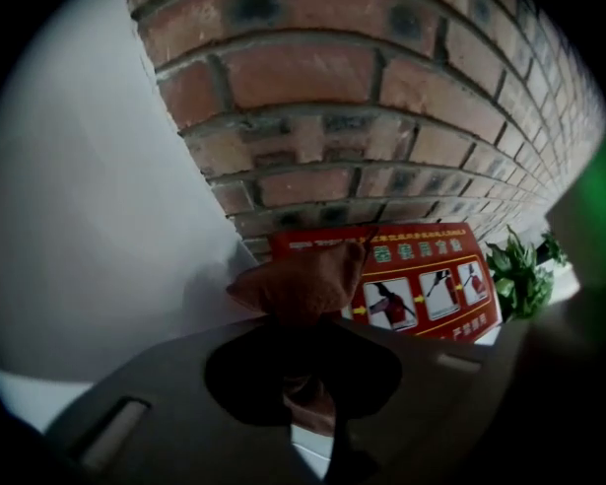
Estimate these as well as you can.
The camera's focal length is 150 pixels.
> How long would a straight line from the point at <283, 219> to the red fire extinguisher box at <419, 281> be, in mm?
207
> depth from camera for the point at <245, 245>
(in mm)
264
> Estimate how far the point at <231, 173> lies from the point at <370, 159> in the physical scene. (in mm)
153
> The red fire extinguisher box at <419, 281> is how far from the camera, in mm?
162
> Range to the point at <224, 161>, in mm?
129
